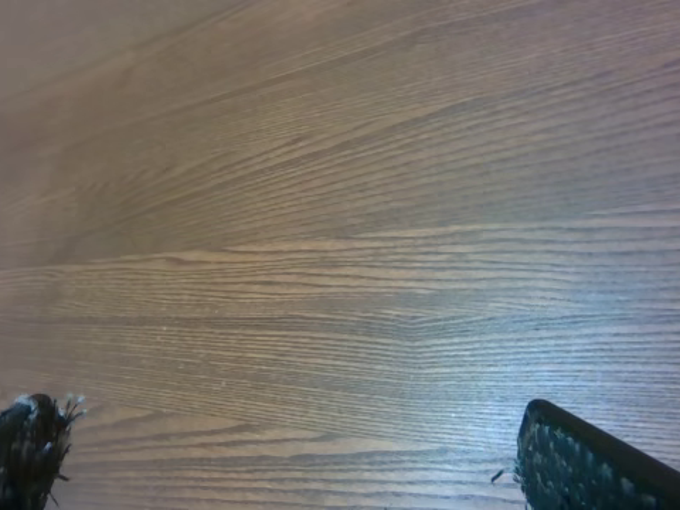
### Is the spot at (43, 121) at less than 0.57 metres from the camera? True or false?
False.

### Is the spot at (565, 108) at less than 0.81 metres from the camera? True or false?
True.

### Is the spot at (233, 63) at less than 0.39 metres from the camera? True or false?
False.

### Is the spot at (534, 418) at less than 0.04 metres from the camera? True or false?
False.

### Is the spot at (676, 153) at less than 0.5 metres from the camera? True or false?
True.

### Is the spot at (506, 224) at less than 0.15 metres from the camera? True or false?
False.

